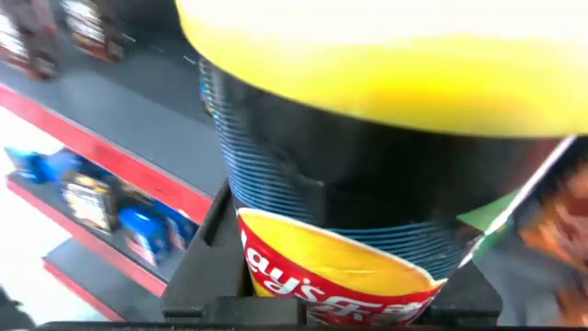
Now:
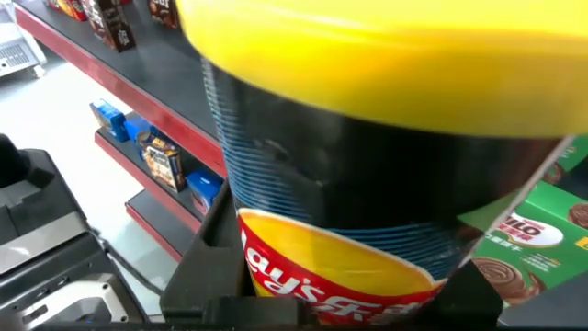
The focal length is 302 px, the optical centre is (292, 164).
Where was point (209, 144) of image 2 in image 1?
[148, 171]
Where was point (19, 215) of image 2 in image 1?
out of view
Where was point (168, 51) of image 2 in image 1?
[101, 83]
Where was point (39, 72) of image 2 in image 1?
out of view
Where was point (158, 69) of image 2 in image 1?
[89, 100]
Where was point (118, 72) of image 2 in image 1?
[42, 103]
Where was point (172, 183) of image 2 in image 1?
[102, 224]
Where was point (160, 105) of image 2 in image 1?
[94, 135]
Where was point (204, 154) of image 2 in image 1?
[143, 182]
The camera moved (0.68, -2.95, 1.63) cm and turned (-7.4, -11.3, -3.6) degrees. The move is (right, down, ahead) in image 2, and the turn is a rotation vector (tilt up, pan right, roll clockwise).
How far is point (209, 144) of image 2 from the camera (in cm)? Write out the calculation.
Match in image 1: (148, 171)
Lens distortion: small
With the camera's turn undone = (148, 171) rotated by (7.4, 11.3, 3.6) degrees = (216, 126)
Shift in y = 126 - 144 = -18 px
Pixels from centre = 126 - 164 = -38 px
Depth = (focal length × move down - pixels from centre × move ahead) / shift = (302 × (-2.95) - (-38) × 1.63) / (-18) = (-890.9 - (-61.94)) / (-18) = -828.96 / (-18) = 46.1 cm
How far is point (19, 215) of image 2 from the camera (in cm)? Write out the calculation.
Match in image 1: out of view, so can't triangulate
Depth by eye ≈ 49.1 cm
